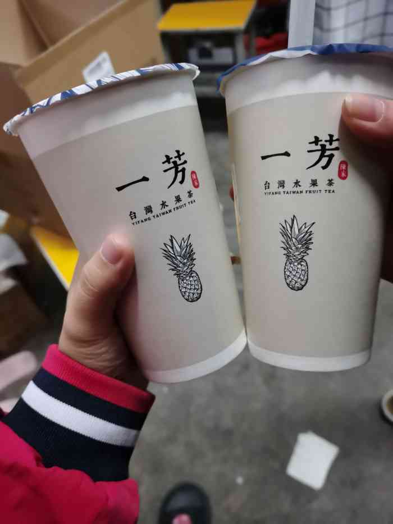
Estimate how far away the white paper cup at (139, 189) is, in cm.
20.1
